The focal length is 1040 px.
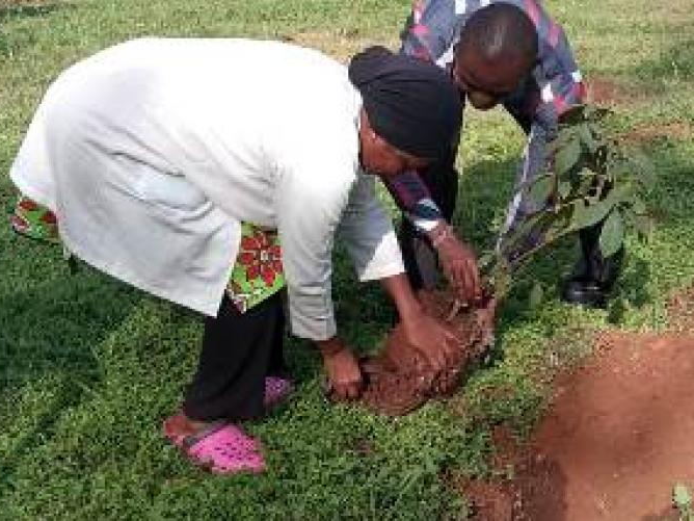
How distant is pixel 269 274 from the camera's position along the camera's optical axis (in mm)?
3003

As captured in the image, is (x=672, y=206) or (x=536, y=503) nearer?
(x=536, y=503)

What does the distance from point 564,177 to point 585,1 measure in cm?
763

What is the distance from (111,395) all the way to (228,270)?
0.99 metres

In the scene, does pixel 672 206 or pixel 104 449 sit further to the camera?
pixel 672 206

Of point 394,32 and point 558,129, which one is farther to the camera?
point 394,32

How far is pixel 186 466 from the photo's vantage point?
3.34 m

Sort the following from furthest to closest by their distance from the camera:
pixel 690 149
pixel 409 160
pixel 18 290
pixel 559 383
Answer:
pixel 690 149, pixel 18 290, pixel 559 383, pixel 409 160

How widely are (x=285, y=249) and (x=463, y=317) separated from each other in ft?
3.28

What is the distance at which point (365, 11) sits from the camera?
10.2 meters

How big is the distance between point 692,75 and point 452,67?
16.8ft

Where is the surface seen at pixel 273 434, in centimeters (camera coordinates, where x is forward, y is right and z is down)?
(348, -24, 58)

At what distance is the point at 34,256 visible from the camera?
484 centimetres

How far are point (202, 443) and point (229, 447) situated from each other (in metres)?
0.09

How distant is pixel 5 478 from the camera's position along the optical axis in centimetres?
330

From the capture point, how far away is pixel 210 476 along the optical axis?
329cm

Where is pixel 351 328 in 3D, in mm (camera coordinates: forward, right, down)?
(4172, 19, 271)

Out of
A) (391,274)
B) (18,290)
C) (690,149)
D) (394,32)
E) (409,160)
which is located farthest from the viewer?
(394,32)

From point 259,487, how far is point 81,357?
108cm

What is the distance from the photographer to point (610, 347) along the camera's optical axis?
3.97 meters

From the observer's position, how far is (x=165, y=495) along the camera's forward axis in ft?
10.5

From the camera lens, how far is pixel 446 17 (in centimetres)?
347

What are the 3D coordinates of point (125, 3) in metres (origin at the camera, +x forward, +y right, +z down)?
(10.70, -2.27, -2.63)
